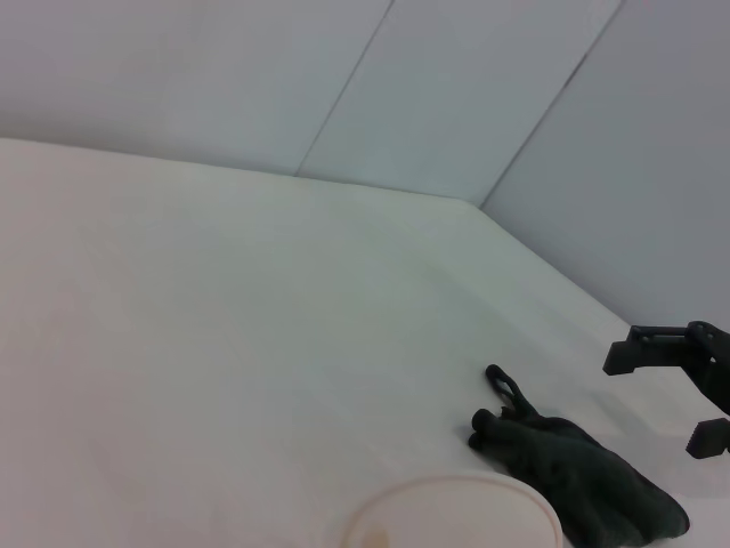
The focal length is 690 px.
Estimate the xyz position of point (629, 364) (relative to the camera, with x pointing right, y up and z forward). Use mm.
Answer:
(158, -51, 408)

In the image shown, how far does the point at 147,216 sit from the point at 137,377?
0.469 feet

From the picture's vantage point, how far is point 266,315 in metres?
0.378

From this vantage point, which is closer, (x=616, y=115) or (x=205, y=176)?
(x=205, y=176)

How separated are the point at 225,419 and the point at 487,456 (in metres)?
0.159

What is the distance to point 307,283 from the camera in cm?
43.9

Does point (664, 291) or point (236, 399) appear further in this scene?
point (664, 291)

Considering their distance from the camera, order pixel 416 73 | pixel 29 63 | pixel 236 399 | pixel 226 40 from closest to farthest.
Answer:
1. pixel 236 399
2. pixel 29 63
3. pixel 226 40
4. pixel 416 73

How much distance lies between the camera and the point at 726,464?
0.585 m

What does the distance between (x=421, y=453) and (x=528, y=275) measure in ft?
1.452

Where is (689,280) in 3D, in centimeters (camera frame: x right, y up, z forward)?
(36.8, -0.3, 77.8)

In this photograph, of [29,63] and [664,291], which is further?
[664,291]

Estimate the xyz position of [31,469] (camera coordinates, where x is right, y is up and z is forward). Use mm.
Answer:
(-103, -61, 222)

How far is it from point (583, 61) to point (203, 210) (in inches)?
22.82

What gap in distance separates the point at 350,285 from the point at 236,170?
142mm

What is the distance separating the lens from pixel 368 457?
0.322 meters

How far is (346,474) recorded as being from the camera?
303 millimetres

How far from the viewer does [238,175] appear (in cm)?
53.2

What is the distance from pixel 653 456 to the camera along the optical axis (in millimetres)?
511

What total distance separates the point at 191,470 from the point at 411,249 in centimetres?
38.2

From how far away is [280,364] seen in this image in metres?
0.346

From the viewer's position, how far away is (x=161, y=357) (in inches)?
11.87

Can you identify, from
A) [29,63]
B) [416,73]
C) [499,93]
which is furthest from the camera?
[499,93]
